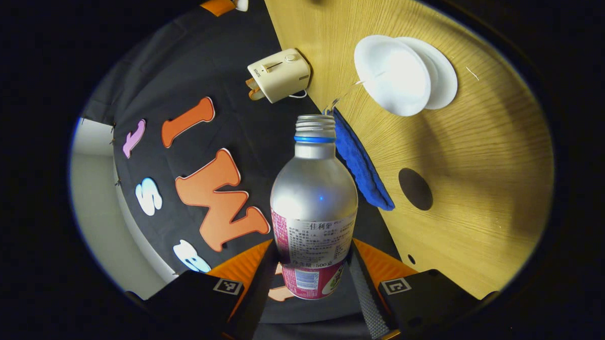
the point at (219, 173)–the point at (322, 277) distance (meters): 0.529
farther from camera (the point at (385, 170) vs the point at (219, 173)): point at (219, 173)
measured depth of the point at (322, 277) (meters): 0.100
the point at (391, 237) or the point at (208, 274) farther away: point at (391, 237)
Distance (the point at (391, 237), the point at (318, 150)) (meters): 0.616
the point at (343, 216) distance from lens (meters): 0.092
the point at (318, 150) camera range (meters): 0.096
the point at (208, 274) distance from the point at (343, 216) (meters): 0.096
